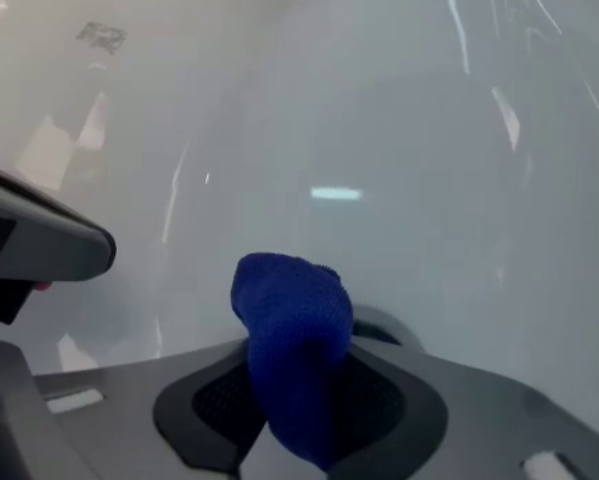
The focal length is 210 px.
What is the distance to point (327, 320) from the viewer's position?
0.232 feet

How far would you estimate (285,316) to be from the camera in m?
0.070

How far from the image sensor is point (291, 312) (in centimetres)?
7.0

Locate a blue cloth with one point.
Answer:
(291, 347)

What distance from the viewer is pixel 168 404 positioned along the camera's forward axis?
50 mm

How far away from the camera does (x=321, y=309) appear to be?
71mm
